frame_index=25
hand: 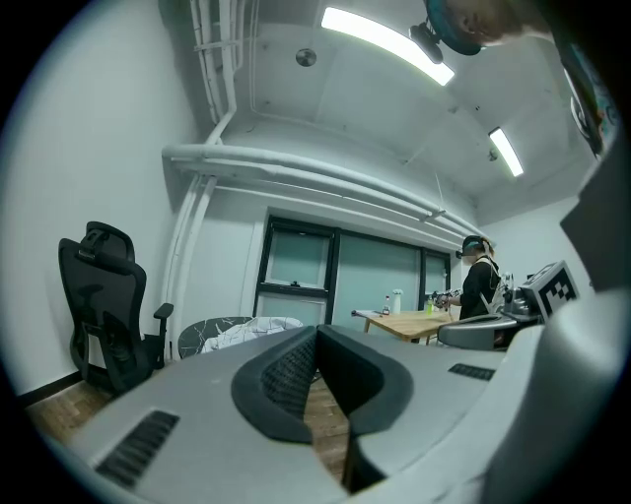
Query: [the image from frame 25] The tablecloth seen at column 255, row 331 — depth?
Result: Somewhere near 0.53 metres.
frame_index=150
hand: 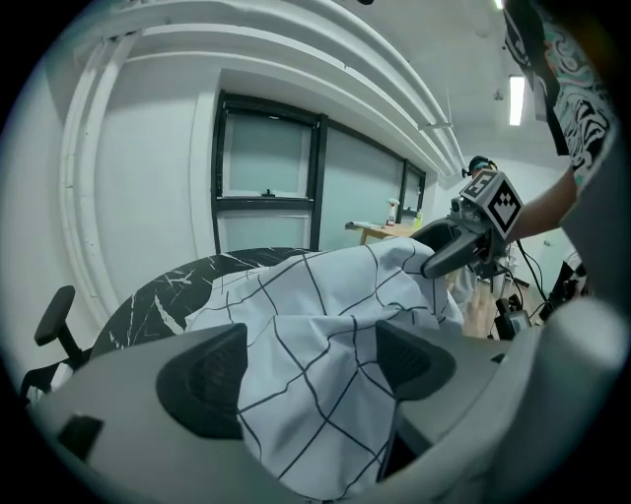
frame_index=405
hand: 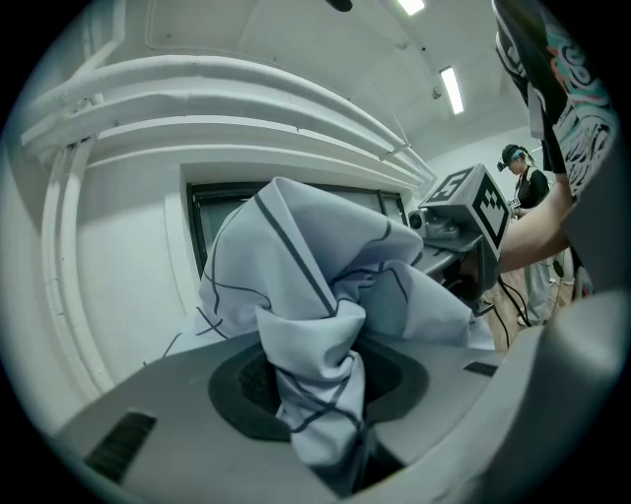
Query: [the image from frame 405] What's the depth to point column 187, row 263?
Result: 0.63 metres from the camera.
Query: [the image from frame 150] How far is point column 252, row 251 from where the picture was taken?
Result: Close to 0.59 metres.
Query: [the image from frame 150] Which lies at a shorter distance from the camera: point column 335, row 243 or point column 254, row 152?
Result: The nearer one is point column 254, row 152.
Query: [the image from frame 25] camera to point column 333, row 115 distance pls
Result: 1.62 metres from the camera.
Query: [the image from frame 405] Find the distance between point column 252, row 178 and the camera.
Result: Approximately 1.10 metres.
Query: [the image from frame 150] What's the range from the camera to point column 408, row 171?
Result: The depth is 2.15 metres.
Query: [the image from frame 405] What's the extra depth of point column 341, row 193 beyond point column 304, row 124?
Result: About 0.96 metres further away.
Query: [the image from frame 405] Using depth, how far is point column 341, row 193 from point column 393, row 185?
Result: ~1.10 metres
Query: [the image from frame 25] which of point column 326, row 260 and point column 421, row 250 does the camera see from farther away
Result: Looks like point column 421, row 250.
